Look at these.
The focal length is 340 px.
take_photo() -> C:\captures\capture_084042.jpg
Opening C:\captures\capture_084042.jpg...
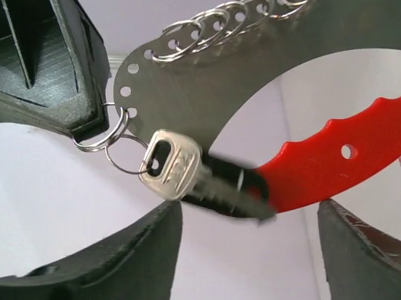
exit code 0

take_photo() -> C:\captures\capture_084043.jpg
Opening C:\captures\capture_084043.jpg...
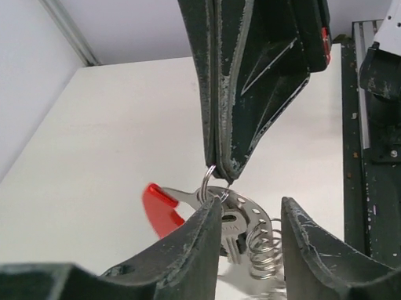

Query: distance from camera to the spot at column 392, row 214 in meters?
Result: Approximately 0.446m.
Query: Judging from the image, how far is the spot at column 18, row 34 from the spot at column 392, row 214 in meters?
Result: Approximately 0.866m.
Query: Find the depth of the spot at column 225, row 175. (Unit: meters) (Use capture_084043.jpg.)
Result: Approximately 0.146m.
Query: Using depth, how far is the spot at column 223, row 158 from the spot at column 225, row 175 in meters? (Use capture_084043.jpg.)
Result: Approximately 0.008m.
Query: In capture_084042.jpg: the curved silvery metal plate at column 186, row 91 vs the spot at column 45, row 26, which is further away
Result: The spot at column 45, row 26.
